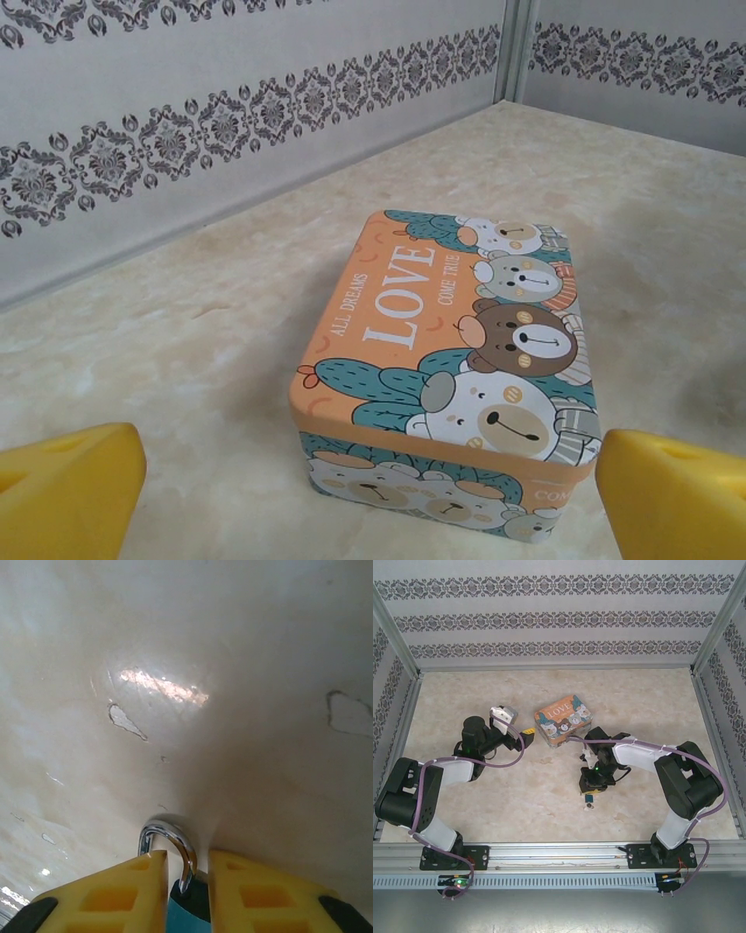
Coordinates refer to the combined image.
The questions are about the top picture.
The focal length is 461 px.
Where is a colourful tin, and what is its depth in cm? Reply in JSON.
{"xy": [449, 338], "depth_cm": 22.1}
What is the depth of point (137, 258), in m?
0.409
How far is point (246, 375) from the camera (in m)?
0.300
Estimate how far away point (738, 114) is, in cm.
58.4
